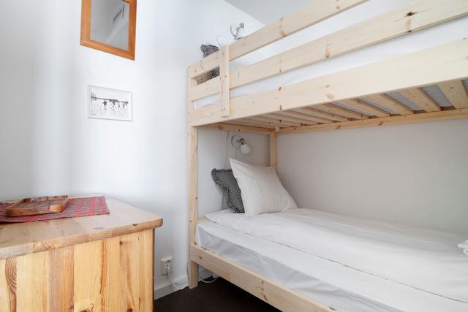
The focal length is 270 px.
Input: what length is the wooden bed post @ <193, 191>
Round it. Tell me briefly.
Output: 1.5 metres end to end.
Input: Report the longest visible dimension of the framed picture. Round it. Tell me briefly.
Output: 0.3 metres.
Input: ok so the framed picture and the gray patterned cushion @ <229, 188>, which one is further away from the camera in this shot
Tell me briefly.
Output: Farther: the gray patterned cushion
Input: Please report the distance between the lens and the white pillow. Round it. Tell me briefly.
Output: Somewhere near 2.0 metres.
